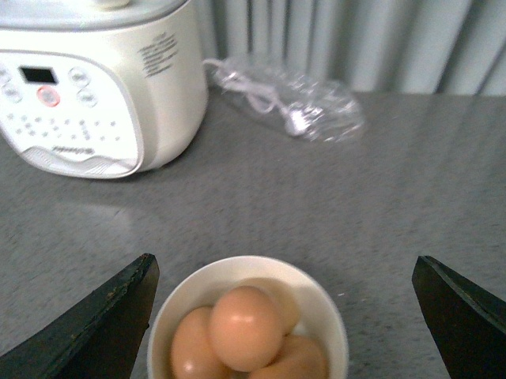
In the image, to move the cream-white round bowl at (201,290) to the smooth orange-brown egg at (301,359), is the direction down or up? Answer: Down
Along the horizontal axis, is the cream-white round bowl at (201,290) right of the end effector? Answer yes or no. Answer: No
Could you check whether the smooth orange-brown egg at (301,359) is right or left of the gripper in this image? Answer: Right
